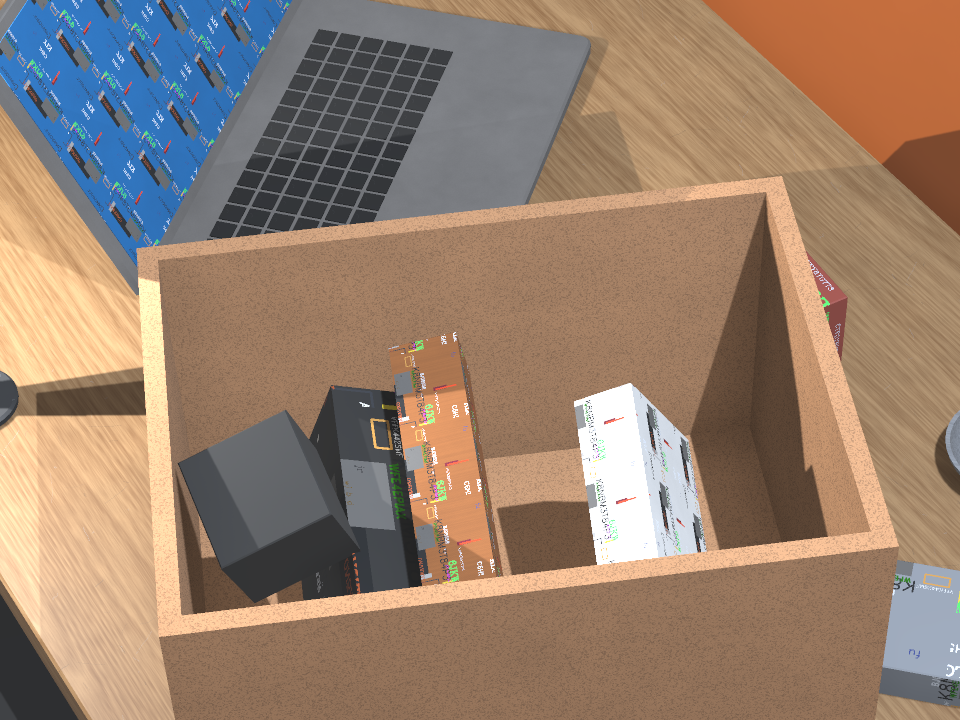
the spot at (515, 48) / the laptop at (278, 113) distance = 0.2 meters
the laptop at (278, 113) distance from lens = 2.0 meters
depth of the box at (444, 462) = 1.5 meters
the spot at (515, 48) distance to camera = 2.0 meters
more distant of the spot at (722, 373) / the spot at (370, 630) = The spot at (722, 373)
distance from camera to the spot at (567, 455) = 1.7 meters
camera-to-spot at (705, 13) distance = 2.1 meters
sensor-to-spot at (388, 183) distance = 1.9 meters
